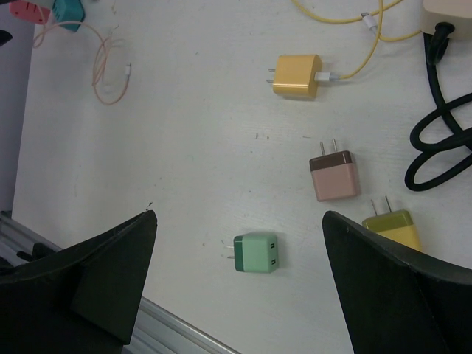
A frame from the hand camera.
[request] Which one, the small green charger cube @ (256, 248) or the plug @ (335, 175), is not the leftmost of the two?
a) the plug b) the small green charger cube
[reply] a
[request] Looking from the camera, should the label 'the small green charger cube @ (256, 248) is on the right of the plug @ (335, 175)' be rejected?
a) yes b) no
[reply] a
